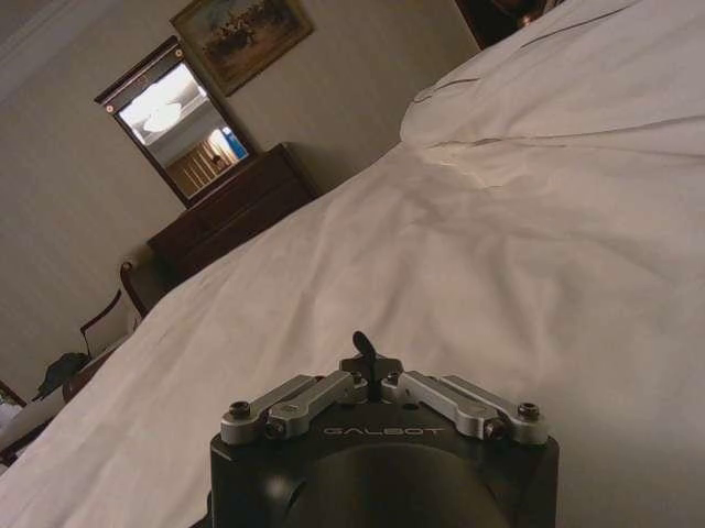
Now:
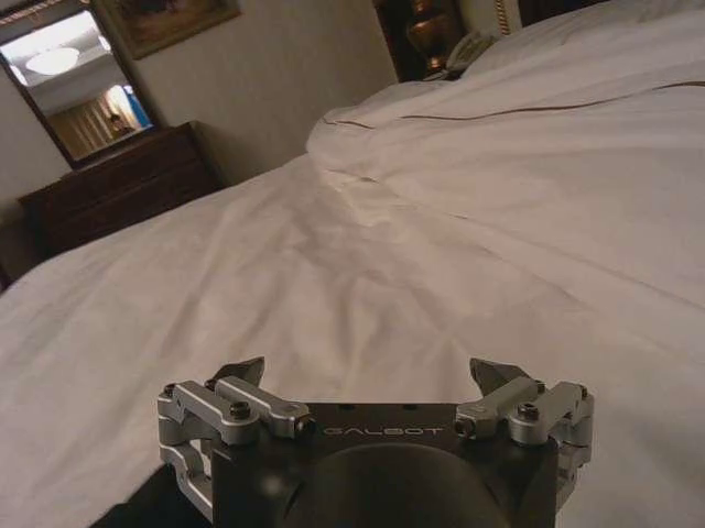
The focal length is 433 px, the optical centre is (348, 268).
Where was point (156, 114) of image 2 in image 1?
[251, 143]
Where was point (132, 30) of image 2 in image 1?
[221, 70]
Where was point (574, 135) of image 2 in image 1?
out of view
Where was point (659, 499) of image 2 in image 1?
out of view
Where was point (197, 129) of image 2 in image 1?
[289, 148]
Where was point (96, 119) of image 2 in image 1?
[202, 162]
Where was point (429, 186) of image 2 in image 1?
[585, 107]
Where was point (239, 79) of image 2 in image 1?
[322, 93]
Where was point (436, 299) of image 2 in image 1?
[642, 243]
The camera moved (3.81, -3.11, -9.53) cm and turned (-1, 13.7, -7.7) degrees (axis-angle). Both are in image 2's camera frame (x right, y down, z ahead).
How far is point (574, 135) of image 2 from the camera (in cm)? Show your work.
In image 1: out of view, so can't triangulate
Depth ~ 35.5 cm
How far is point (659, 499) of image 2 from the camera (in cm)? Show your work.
In image 1: out of view, so can't triangulate
Depth ~ 18.8 cm
